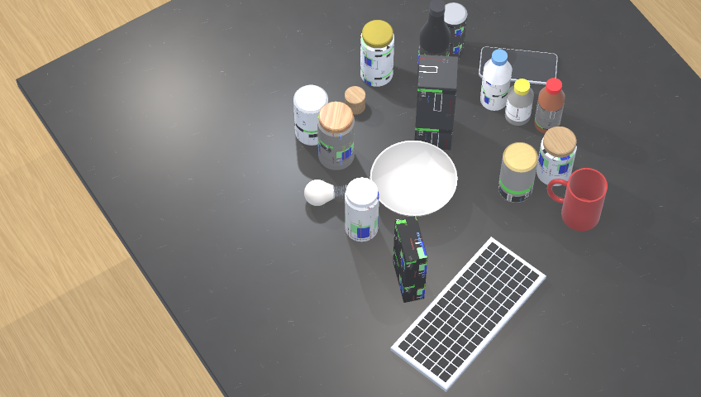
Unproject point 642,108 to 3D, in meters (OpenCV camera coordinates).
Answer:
(0.580, -0.178, 3.425)

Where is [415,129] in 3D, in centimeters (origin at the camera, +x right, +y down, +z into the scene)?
(12.5, -13.3, 331.9)

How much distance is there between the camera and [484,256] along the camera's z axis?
3239 mm

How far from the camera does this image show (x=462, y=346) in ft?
10.33

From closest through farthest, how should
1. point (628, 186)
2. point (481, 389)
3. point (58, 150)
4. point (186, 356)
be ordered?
point (481, 389) → point (628, 186) → point (186, 356) → point (58, 150)

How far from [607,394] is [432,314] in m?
0.35

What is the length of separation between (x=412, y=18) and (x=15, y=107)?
1.21 m

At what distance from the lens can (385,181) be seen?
332.8cm

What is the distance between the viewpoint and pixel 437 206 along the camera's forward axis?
328.7cm

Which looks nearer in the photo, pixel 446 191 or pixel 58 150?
pixel 446 191

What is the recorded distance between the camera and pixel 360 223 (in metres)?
3.21

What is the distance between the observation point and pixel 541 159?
10.773ft

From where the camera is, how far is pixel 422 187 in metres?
3.33

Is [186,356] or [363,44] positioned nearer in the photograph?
[363,44]

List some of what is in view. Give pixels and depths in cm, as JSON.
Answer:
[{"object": "jar", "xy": [556, 155], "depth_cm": 323.5}, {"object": "phone", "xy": [525, 64], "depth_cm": 346.7}]

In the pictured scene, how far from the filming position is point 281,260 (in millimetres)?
3253

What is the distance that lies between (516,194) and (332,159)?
14.06 inches

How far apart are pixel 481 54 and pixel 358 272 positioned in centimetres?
55.1
